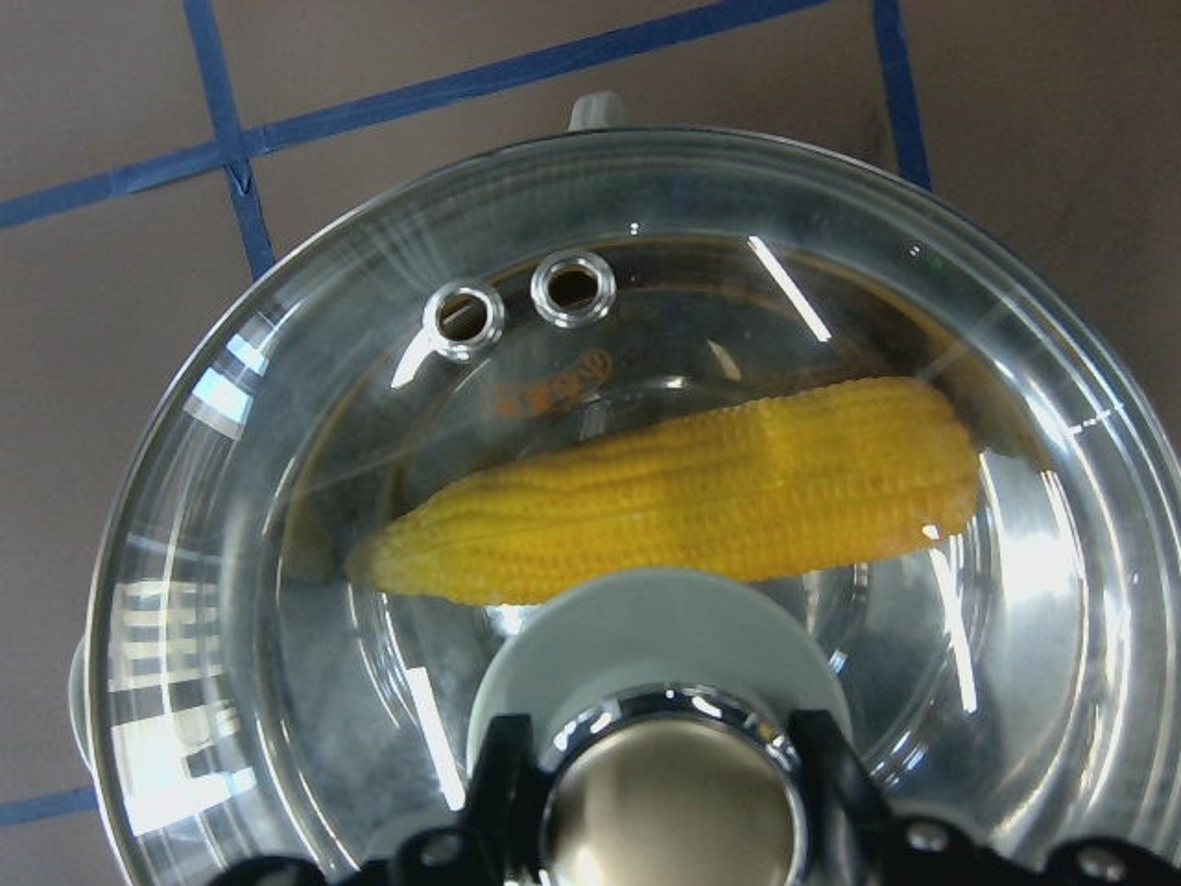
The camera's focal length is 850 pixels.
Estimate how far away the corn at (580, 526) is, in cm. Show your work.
True size ~ 17.5 cm
Opposite edges: (352, 572), (971, 449)
Apparent size = sqrt((971 - 352)**2 + (572 - 449)**2) = 631 px
Depth = focal length * true size / apparent size = 850 * 17.5 / 631 = 23.6 cm
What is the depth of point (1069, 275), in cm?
30.4
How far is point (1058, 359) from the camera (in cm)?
17.9
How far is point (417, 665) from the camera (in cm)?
27.5
